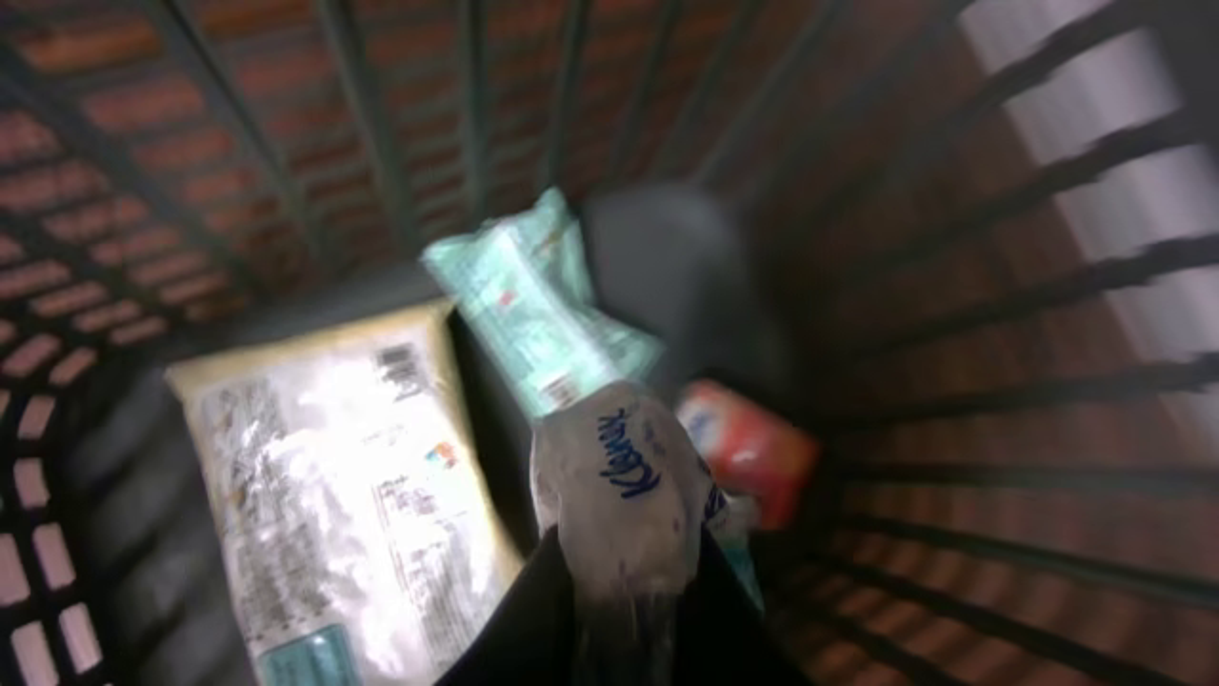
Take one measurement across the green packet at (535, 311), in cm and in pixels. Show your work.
Real span ≈ 6.7 cm
Edge pixels: (486, 344), (586, 278)
Span in pixels = √((586 − 486)² + (344 − 278)²) = 120 px
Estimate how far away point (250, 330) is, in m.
0.304
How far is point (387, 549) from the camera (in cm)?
26.7
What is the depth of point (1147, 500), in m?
0.206
